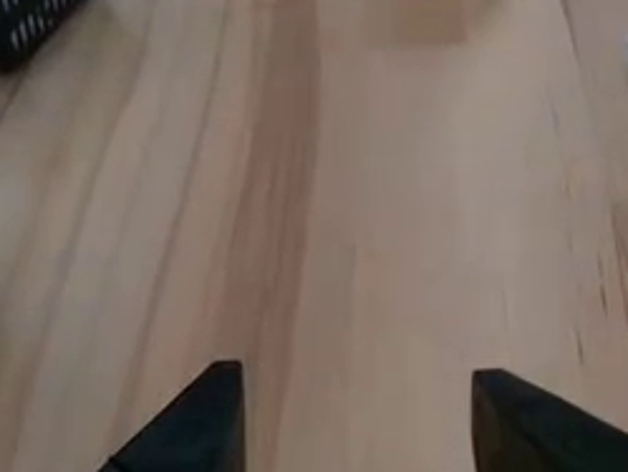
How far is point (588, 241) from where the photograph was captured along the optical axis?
28.7 centimetres

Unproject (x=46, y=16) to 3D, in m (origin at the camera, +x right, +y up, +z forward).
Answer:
(-0.131, 0.107, 0.405)

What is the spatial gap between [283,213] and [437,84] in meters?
0.098

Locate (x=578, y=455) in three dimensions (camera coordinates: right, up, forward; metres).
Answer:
(0.026, -0.022, 0.079)

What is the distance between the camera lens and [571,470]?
0.253 ft

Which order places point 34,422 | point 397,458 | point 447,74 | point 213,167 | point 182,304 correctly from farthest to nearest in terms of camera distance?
point 447,74 > point 213,167 > point 182,304 > point 34,422 > point 397,458

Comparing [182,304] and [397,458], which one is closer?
[397,458]

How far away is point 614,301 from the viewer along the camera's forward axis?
0.878 ft

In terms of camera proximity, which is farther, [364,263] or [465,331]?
[364,263]

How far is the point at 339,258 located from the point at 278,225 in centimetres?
2.9

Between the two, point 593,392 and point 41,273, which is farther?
point 41,273

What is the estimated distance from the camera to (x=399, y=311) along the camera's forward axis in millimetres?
273

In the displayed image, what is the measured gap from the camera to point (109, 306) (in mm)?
288

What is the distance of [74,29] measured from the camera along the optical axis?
0.419 meters

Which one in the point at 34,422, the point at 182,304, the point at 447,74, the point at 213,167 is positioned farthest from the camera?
the point at 447,74

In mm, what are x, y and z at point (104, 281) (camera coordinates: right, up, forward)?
(-76, -17, 297)

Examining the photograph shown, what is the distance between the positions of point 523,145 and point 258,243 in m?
0.113

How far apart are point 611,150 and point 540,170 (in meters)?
0.030

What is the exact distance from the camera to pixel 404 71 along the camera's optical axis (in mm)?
366

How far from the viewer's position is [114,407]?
25.9cm

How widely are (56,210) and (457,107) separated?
16.9 centimetres

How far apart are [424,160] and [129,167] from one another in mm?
120

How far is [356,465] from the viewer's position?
23.6 cm
